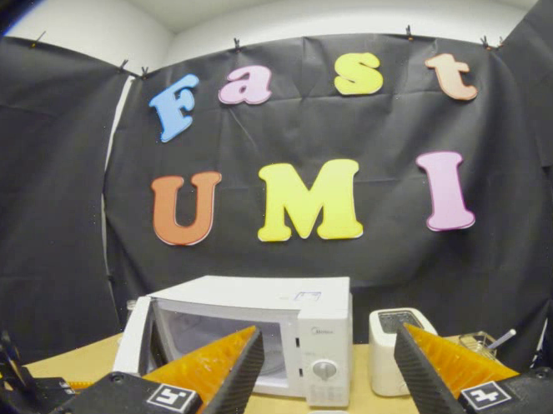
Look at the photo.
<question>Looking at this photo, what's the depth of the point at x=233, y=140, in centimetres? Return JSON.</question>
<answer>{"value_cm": 101.6}</answer>
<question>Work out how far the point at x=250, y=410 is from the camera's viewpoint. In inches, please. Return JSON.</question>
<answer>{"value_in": 15.1}</answer>
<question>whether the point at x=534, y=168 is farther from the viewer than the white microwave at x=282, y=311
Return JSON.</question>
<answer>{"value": true}</answer>
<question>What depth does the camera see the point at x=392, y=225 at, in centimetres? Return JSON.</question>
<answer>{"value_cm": 80.4}</answer>
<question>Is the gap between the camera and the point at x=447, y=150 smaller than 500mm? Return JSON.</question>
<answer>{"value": false}</answer>
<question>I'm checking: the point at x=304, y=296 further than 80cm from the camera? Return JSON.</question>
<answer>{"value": false}</answer>
